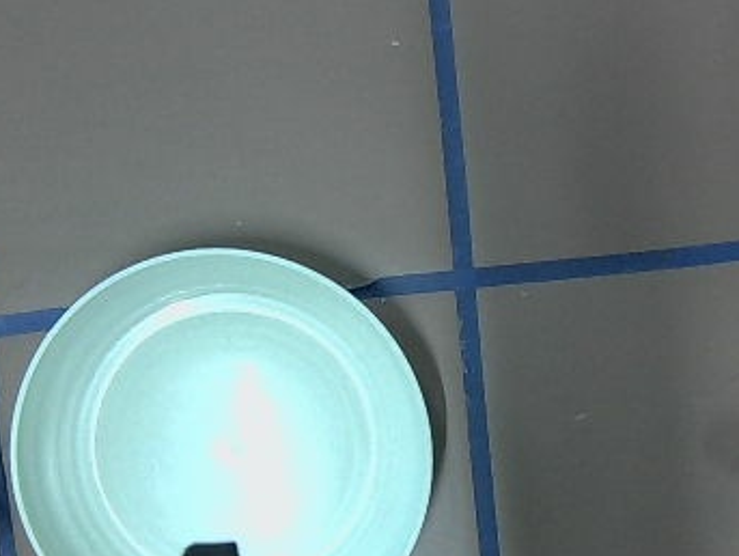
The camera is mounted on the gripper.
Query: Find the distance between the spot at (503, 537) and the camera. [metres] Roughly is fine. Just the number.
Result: 0.49
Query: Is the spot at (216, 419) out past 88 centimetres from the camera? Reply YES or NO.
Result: NO
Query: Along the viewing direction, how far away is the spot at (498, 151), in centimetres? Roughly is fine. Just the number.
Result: 48
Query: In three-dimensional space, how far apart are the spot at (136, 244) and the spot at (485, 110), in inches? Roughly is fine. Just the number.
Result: 7
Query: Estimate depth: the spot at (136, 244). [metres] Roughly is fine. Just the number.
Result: 0.50
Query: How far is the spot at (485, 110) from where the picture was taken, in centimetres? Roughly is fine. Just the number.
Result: 48
